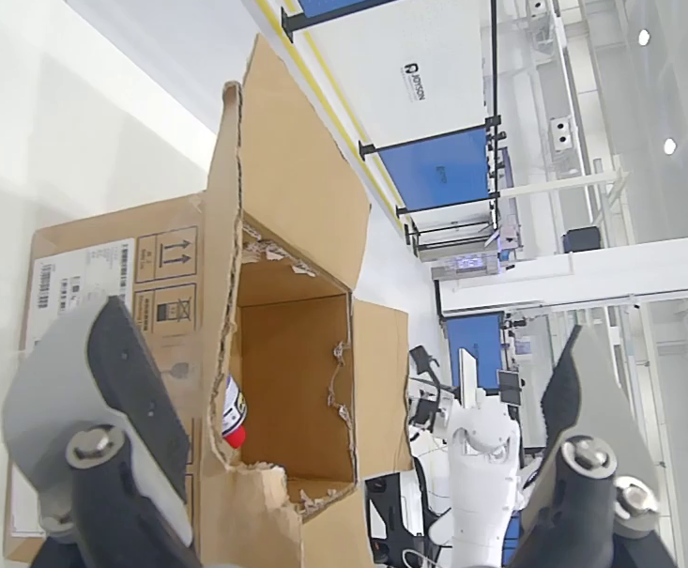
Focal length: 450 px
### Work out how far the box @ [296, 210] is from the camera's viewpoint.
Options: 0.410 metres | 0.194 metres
0.410 metres

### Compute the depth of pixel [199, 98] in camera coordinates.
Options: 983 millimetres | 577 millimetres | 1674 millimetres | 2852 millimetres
1674 millimetres

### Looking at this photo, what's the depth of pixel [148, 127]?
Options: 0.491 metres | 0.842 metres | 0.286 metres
0.491 metres

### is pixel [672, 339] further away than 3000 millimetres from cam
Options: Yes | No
Yes

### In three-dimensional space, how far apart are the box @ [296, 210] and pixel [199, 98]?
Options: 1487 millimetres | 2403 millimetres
1487 millimetres

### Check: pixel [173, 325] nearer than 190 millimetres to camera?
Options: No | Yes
No

